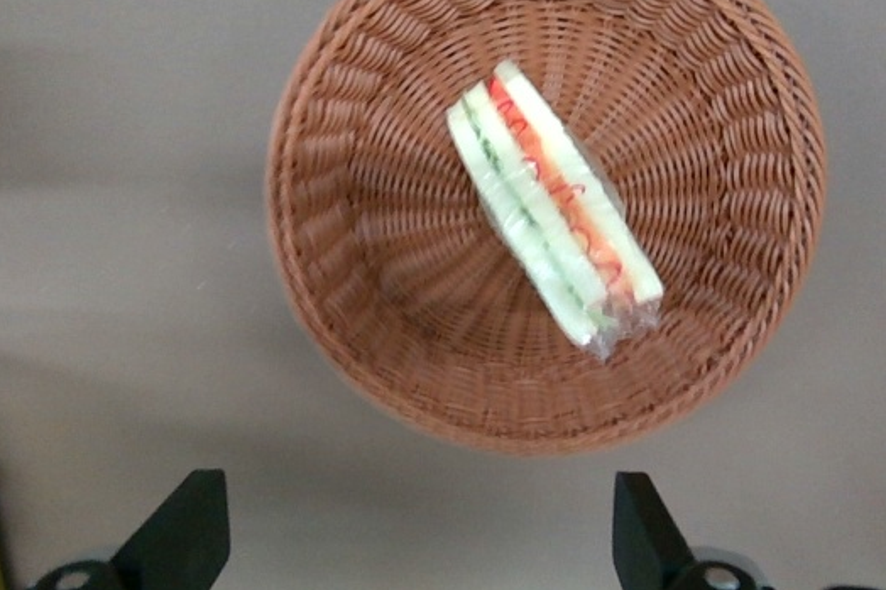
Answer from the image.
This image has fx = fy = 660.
To end up at the sandwich, should the basket @ column 352, row 110 be nudged left or right?
right
In the image, which vertical direction moves the gripper toward the sandwich?
up
Answer down or up: on screen, which way is the sandwich from the basket @ column 352, row 110?
down
